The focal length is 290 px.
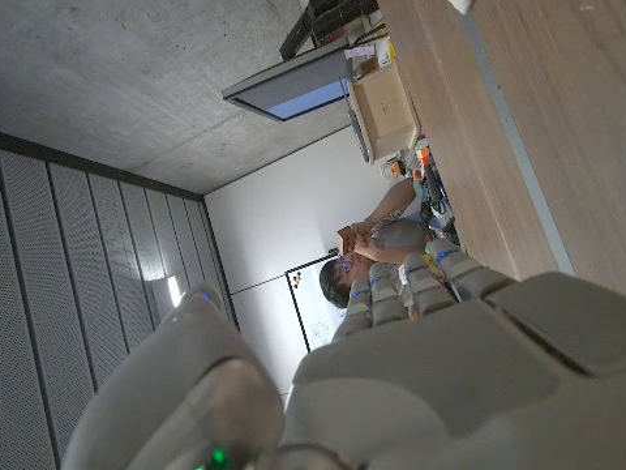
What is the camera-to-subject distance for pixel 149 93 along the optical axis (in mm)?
1395

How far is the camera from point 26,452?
1021mm

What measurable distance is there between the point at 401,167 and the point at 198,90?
1328mm

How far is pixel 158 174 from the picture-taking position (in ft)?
6.89

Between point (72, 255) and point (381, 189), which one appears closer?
point (72, 255)

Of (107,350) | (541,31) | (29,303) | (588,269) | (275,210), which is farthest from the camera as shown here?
(275,210)

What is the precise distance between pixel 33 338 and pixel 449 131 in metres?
1.64

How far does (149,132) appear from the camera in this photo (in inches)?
64.98

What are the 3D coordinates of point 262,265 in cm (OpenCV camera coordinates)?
(-43.8, 24.8, 248.3)

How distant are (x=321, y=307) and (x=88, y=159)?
5.523 feet

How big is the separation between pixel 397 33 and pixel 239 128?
1.59 m

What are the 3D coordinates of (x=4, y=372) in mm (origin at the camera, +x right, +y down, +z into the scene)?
(-1160, 476, 1047)

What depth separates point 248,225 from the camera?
100.62 inches

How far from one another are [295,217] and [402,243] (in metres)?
1.27

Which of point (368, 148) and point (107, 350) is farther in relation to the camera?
point (107, 350)

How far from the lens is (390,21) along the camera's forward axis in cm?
50.4

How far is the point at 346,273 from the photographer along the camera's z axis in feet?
4.09

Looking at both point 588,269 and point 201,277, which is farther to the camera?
point 201,277

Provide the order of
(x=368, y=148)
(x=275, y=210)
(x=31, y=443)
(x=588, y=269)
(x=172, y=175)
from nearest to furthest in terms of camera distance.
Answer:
1. (x=588, y=269)
2. (x=368, y=148)
3. (x=31, y=443)
4. (x=172, y=175)
5. (x=275, y=210)

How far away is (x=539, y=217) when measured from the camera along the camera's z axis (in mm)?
244

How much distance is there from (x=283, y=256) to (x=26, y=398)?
5.444 feet

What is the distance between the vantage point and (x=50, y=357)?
3.927 ft

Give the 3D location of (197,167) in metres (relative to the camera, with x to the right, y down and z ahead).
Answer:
(-0.878, -0.463, 2.202)
